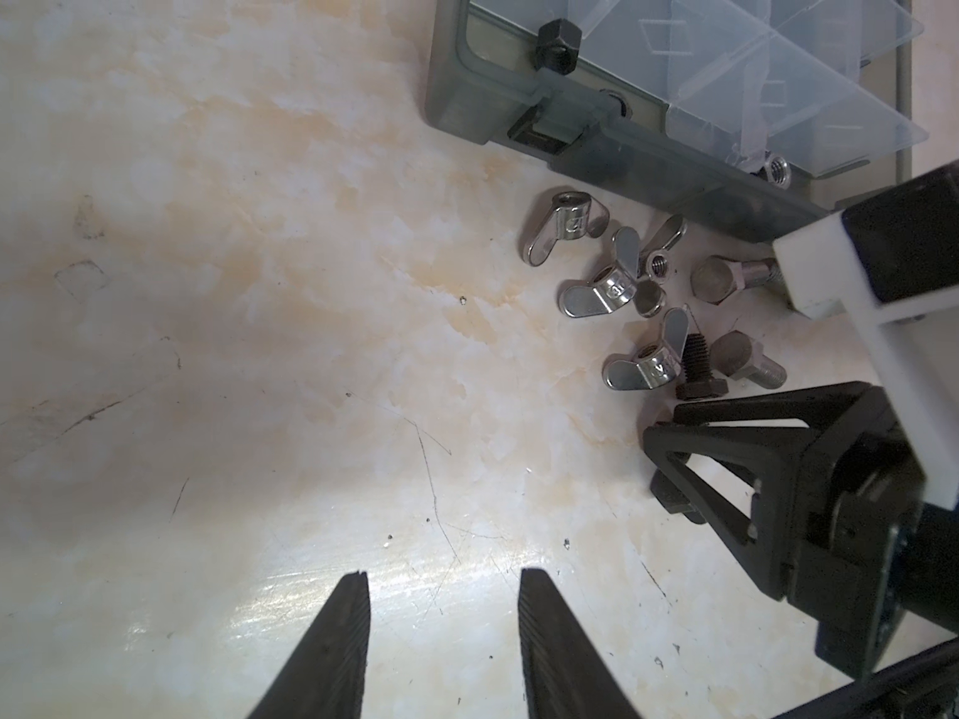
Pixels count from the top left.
Suppose a hand presses on the camera-view right side of the small black hex nut located at (557,48) and shoves it sideways; will the small black hex nut located at (557,48) go away from the gripper or toward the gripper?

Toward the gripper.

Counting pixel rows from the top of the image, which of the small black hex nut located at (557,48) or the black bolt located at (699,388) has the higher row index?

The black bolt.

Compared with the black bolt located at (699,388), does the small black hex nut located at (557,48) have more room between it and the photo's bottom edge?

Yes.

